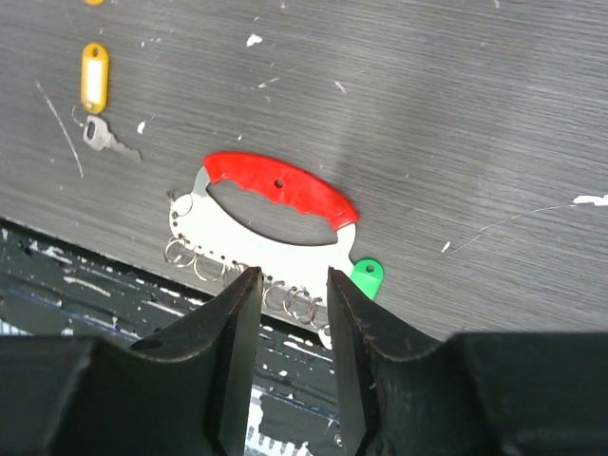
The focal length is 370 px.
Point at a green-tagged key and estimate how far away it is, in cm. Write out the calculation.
Location: (368, 273)
Opposite edges: (353, 270), (381, 283)
Span in the image = sqrt((381 - 353)**2 + (283 - 270)**2) = 31 px
Physical span ~ 2.1 cm
Distance = focal length * physical span / span in the image = 370 * 2.1 / 31 = 25.1 cm
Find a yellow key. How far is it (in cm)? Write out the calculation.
Location: (96, 57)
Opposite edges: (93, 113), (96, 43)
Span in the image = sqrt((96 - 93)**2 + (113 - 43)**2) = 70 px
Physical span ~ 4.9 cm
Distance = focal length * physical span / span in the image = 370 * 4.9 / 70 = 25.9 cm
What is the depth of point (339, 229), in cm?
25.8
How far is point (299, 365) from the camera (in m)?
0.299
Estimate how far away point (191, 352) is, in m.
0.066
